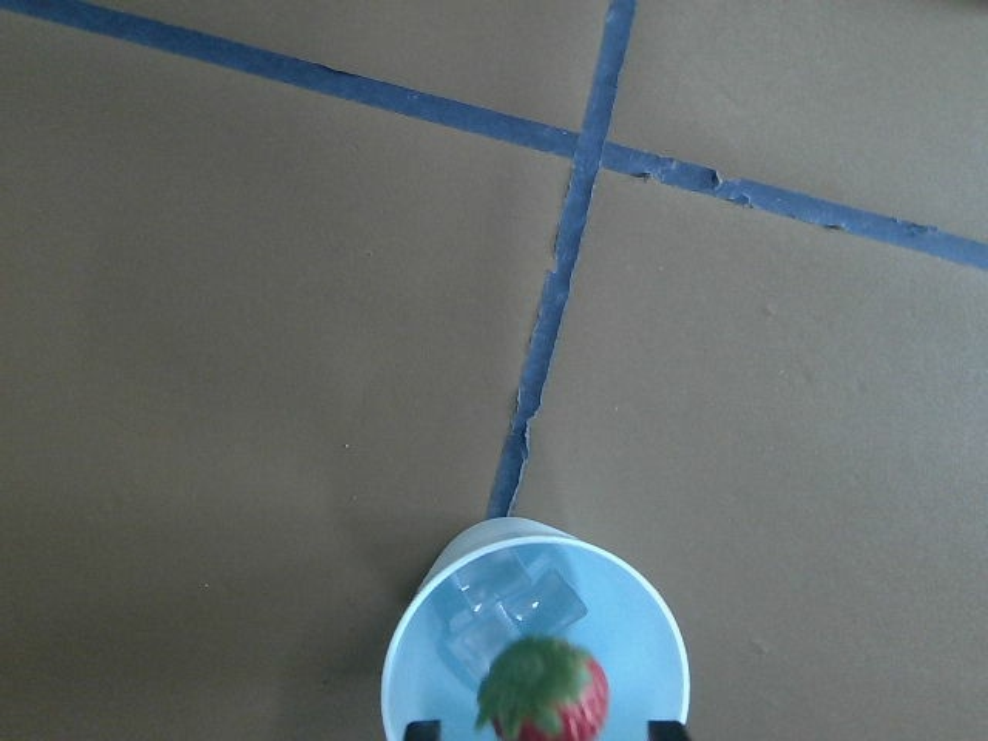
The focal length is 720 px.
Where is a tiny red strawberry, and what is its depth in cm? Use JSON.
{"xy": [544, 690], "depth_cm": 16.8}
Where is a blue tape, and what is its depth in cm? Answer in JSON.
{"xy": [609, 45], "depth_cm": 26.5}
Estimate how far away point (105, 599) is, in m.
0.250
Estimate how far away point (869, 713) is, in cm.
26.9
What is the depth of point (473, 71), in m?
0.262
